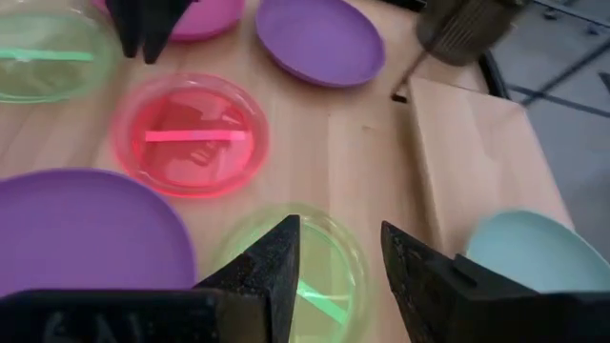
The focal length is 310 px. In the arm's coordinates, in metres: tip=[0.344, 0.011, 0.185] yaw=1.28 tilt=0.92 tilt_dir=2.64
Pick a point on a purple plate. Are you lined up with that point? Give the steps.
Purple plate: at (318, 36)
Spot straight below the gripper: (259, 303)
Gap right in the picture ~ 0.055 m
Gap up in the picture ~ 0.364 m
Picture right, in the arm's axes = (cos(yaw), sin(yaw)) = (cos(1.28), sin(1.28)) = (0.287, 0.958)
Picture up, in the arm's axes = (-sin(yaw), cos(yaw)) = (-0.958, 0.287)
Move = gap right * picture right + gap up * picture up = 0.055 * (0.287, 0.958) + 0.364 * (-0.958, 0.287) = (-0.333, 0.157) m
Target = tip + move = (0.344, 0.011) + (-0.333, 0.157) = (0.011, 0.168) m
Length of the move = sqrt((-0.333)**2 + 0.157**2) = 0.368 m
Lined up (within 0.02 m)? 0.368 >= 0.02, so no
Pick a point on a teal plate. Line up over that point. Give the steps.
Teal plate: at (521, 244)
Spot straight below the gripper: (259, 303)
Gap right in the picture ~ 0.254 m
Gap up in the picture ~ 0.058 m
Picture right, in the arm's axes = (cos(yaw), sin(yaw)) = (cos(1.28), sin(1.28)) = (0.287, 0.958)
Picture up, in the arm's axes = (-sin(yaw), cos(yaw)) = (-0.958, 0.287)
Move = gap right * picture right + gap up * picture up = 0.254 * (0.287, 0.958) + 0.058 * (-0.958, 0.287) = (0.017, 0.260) m
Target = tip + move = (0.344, 0.011) + (0.017, 0.260) = (0.361, 0.271) m
Length of the move = sqrt(0.017**2 + 0.260**2) = 0.261 m
Lined up to begin with (within 0.02 m)? 0.261 >= 0.02, so no
